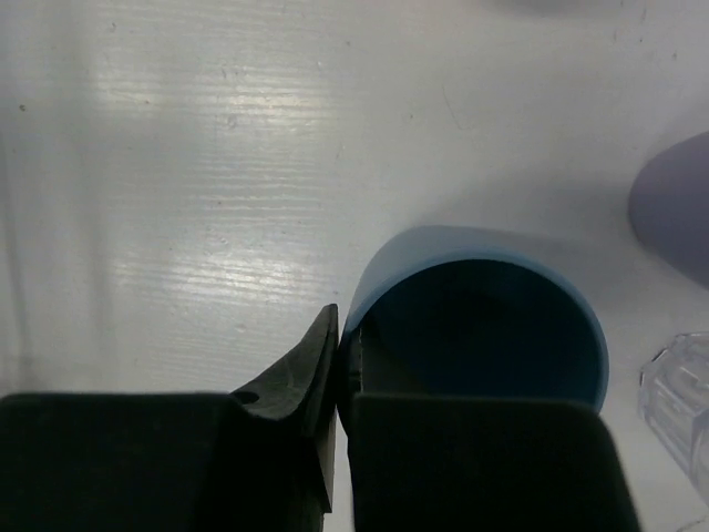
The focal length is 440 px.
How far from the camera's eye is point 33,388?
0.837 ft

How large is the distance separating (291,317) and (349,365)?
0.474 feet

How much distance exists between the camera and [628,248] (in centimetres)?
21.4

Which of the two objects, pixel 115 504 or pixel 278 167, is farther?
pixel 278 167

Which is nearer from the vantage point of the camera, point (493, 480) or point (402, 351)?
point (493, 480)

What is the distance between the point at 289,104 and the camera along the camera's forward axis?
209mm

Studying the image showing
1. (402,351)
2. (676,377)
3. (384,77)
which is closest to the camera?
(402,351)

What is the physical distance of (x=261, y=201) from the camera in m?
0.221

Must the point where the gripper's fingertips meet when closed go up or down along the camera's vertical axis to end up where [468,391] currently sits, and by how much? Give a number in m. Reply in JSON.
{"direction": "down", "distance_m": 0.030}

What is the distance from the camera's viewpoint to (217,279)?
232mm

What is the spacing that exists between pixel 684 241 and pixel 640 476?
15.0 cm

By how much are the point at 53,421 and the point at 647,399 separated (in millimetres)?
272

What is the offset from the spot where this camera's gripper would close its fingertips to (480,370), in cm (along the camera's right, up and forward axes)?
(5.2, -2.4, 2.3)

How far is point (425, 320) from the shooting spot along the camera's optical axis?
0.203 m

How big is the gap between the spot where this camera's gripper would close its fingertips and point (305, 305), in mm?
87

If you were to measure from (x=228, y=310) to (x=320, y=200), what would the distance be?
7.9 cm

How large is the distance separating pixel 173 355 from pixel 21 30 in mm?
178

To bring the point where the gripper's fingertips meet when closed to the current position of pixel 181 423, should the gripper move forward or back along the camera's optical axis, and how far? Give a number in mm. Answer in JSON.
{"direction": "back", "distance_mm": 117}

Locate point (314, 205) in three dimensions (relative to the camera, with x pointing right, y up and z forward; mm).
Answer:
(-25, 29, 220)

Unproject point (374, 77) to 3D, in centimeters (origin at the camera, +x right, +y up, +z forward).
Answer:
(0.6, 8.8, 20.4)

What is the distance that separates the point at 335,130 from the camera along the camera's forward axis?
0.211 meters

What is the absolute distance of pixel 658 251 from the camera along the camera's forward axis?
0.640ft

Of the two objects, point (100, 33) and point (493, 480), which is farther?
point (100, 33)

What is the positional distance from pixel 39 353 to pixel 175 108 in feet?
0.537

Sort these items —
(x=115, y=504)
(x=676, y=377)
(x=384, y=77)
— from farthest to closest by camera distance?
(x=676, y=377) > (x=384, y=77) > (x=115, y=504)

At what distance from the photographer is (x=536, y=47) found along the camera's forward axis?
0.197 meters

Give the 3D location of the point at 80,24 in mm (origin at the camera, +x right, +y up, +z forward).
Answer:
(-136, 115, 207)
